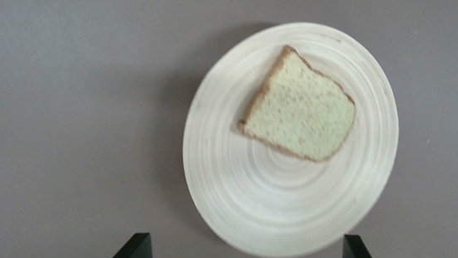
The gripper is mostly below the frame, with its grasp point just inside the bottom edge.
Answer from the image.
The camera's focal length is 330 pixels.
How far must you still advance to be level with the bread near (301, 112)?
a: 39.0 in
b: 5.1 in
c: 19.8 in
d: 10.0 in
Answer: d
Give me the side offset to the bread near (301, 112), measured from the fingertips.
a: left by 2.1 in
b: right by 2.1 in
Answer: b
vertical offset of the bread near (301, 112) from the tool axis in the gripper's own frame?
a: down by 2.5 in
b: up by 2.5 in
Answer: b
